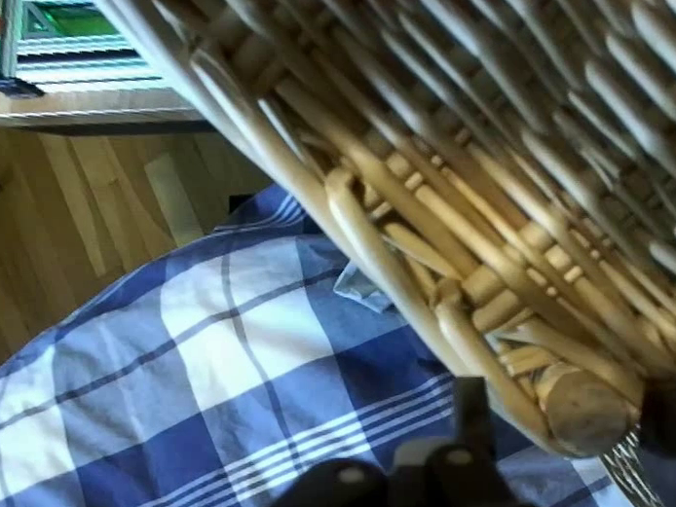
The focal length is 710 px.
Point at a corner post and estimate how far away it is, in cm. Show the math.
Location: (588, 412)
Edges: (546, 375), (615, 444)
Span in the image = √((615 - 546)² + (444 - 375)²) = 98 px
True span ≈ 2.3 cm
Distance = focal length × true span / span in the image = 710 × 2.3 / 98 = 16.7 cm
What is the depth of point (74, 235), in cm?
154.7
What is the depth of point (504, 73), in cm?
16.8
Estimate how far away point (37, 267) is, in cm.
156.0
